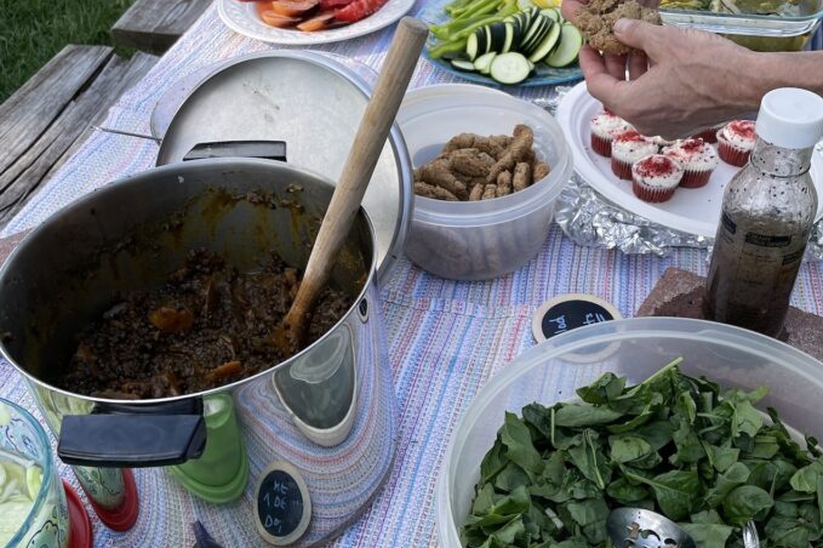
(1) What is the longest dimension of the salad dressing bottle located at x=767, y=215? Report lengths in cm.
Solution: 18.9 cm
(2) When you look at this picture and think about how far things are from the camera, which would you say is nearer, the salad dressing bottle located at x=767, y=215 or the metal pot lid located at x=293, y=120?
Solution: The salad dressing bottle
(3) The plastic food container located at x=479, y=222 less wide than 9.6 cm?
Solution: Nope
(4) Could you tell me the width of the salad dressing bottle located at x=767, y=215? Report lengths in cm.
Solution: 7.0 cm
(5) Need the closer of the plastic food container located at x=479, y=222 and the wooden spoon in pot located at x=354, y=176 to the camera.
Solution: The wooden spoon in pot
